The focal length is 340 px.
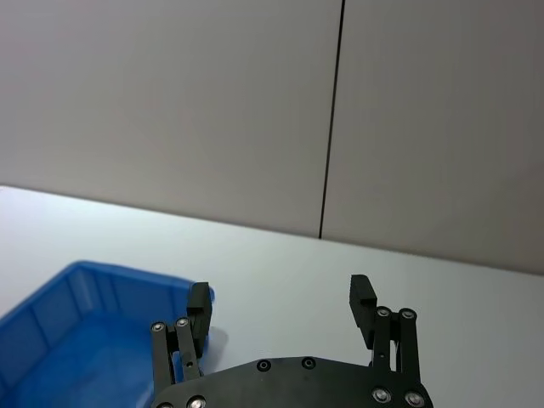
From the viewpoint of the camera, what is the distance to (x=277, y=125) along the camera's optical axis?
510 millimetres

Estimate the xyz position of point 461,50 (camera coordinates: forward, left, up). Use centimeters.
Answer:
(39.5, -22.7, 18.4)

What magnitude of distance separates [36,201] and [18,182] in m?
0.114

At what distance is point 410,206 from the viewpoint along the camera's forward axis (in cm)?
50.7

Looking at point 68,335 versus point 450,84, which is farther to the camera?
point 450,84

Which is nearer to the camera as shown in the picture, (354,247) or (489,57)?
(489,57)

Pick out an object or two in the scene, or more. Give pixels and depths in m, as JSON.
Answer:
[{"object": "box", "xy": [77, 341], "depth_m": 0.365}]

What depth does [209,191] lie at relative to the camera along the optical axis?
601 mm

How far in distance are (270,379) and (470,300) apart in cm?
44.1

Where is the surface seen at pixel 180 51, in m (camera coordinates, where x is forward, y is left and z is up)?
(0.497, 0.134, 0.229)

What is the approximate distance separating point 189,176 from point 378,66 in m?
0.355

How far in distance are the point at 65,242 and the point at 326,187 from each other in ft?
1.426

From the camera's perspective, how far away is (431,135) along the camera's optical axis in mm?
451

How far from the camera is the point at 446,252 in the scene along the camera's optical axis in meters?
0.526

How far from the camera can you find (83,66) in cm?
55.3

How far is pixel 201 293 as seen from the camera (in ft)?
0.537

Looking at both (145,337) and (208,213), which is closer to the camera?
(145,337)

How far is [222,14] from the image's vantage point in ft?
1.498
